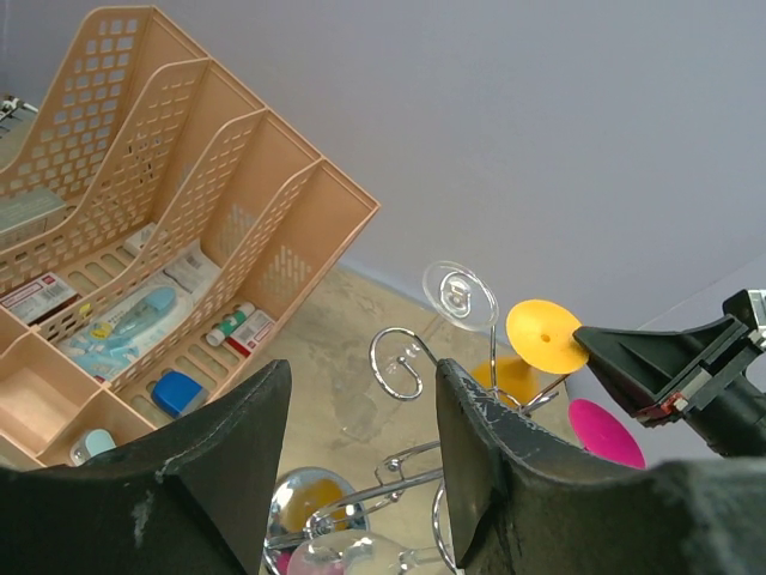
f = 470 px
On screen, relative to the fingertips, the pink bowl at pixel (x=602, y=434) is lower.
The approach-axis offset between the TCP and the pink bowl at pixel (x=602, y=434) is 3.4 in.
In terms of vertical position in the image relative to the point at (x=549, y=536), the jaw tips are further up.
